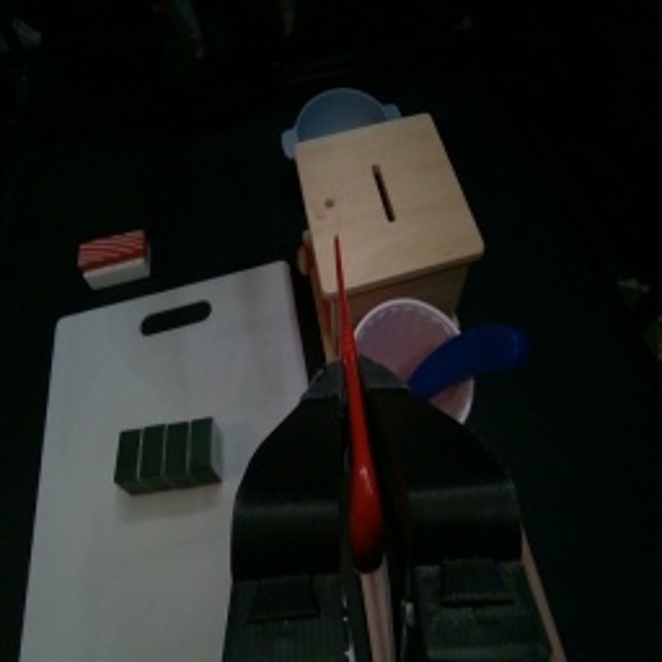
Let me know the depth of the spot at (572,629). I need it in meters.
The spot at (572,629) sits about 0.339 meters away.
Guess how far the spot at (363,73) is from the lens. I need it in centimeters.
Its depth is about 67.4 centimeters.
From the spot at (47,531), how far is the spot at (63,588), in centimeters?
I get 4.7 centimeters.
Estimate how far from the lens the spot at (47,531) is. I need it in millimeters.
It's roughly 383 millimeters from the lens.
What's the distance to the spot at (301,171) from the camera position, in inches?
Around 16.3 inches.
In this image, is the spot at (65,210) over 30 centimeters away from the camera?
Yes
